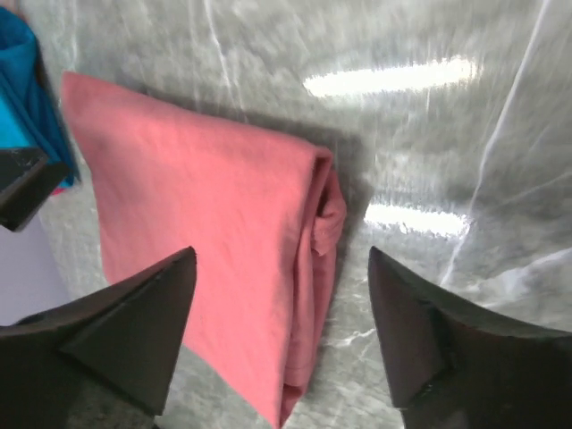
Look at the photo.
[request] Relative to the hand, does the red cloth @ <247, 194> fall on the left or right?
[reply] left
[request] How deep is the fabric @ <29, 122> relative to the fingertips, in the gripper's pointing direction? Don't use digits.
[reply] twenty-five centimetres
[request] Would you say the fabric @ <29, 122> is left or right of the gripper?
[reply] left
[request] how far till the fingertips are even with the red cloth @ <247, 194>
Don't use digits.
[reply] six centimetres
